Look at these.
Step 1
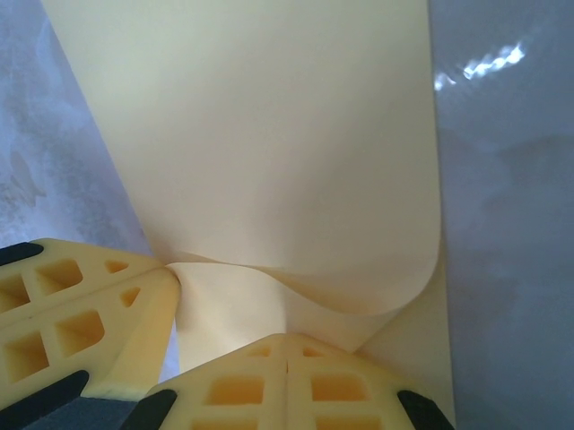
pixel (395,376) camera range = 6.8 centimetres
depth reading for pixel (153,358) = 9.2 centimetres
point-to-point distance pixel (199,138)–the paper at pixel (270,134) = 2.1 centimetres
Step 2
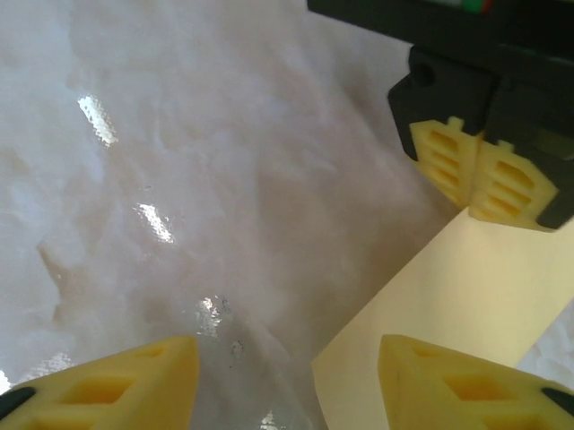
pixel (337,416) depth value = 13.4 centimetres
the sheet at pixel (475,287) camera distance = 15.9 centimetres
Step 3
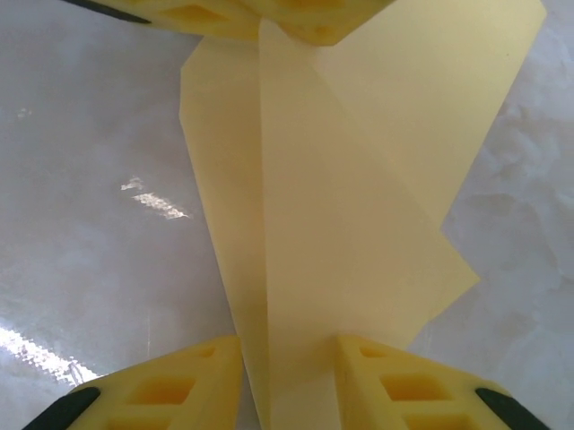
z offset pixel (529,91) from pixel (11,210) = 3.6 centimetres
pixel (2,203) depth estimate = 9.2 centimetres
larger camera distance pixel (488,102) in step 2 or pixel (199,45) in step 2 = pixel (199,45) in step 2
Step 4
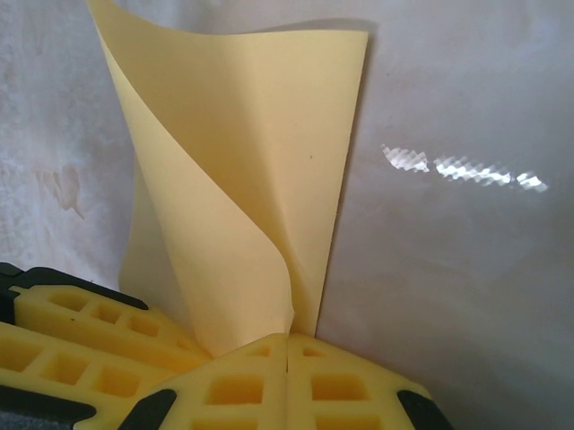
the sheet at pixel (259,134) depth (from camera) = 8.6 centimetres
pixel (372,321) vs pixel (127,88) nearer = pixel (372,321)
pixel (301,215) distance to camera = 8.3 centimetres
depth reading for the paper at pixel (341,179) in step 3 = 11.0 centimetres
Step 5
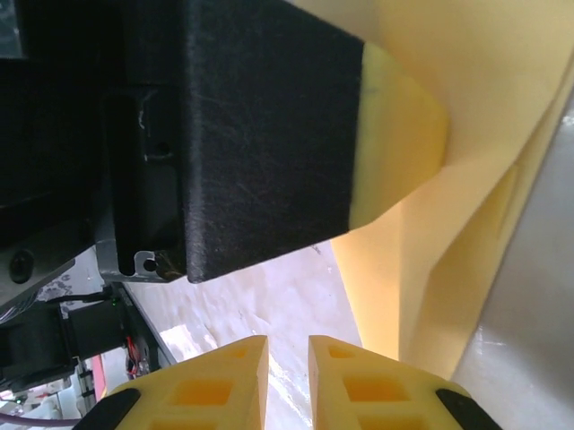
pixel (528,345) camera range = 8.8 centimetres
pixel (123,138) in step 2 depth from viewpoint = 12.4 centimetres
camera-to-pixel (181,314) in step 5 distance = 29.5 centimetres
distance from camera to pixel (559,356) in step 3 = 12.8 centimetres
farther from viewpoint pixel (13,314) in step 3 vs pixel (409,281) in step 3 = pixel (409,281) in step 3
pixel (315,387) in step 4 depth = 7.0 centimetres
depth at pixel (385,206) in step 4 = 7.2 centimetres
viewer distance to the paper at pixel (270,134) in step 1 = 6.8 centimetres
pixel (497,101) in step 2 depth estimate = 7.4 centimetres
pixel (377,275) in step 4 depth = 7.6 centimetres
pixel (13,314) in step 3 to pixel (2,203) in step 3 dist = 3.0 centimetres
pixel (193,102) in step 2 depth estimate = 13.4 centimetres
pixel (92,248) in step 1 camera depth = 10.0 centimetres
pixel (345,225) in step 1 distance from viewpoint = 6.7 centimetres
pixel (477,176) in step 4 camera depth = 6.1 centimetres
